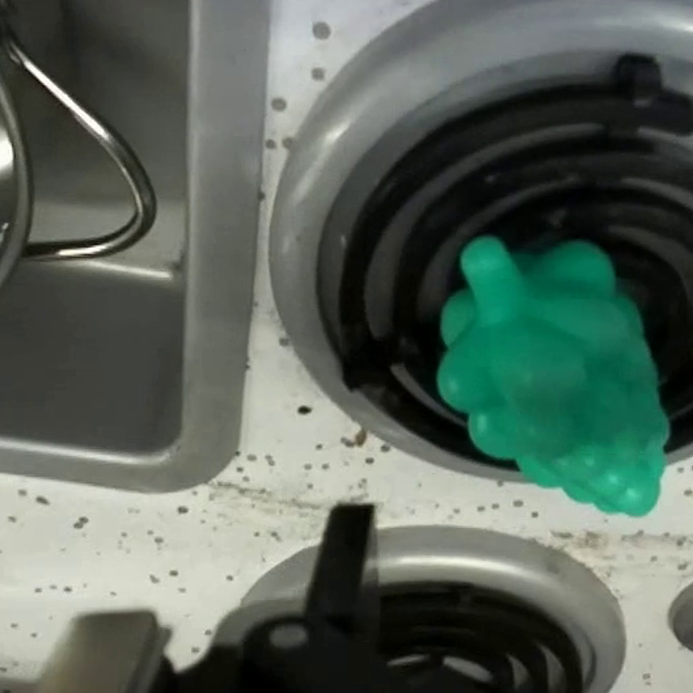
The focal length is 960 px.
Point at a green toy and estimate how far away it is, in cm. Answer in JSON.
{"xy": [546, 371], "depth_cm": 17.4}
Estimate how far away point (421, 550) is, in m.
0.286
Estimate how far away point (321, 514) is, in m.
0.284
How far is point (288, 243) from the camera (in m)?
0.205
